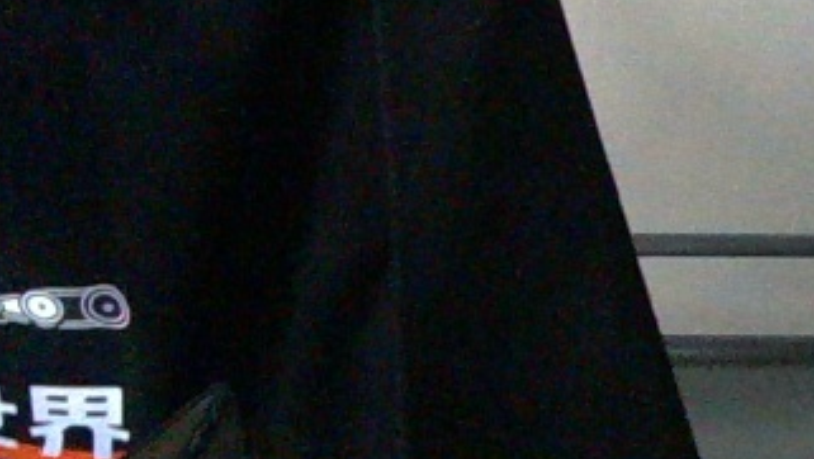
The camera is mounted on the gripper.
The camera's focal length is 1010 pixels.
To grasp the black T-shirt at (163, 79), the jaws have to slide left.
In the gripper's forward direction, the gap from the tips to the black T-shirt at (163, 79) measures 14.7 cm.
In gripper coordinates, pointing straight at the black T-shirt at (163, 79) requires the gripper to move down.
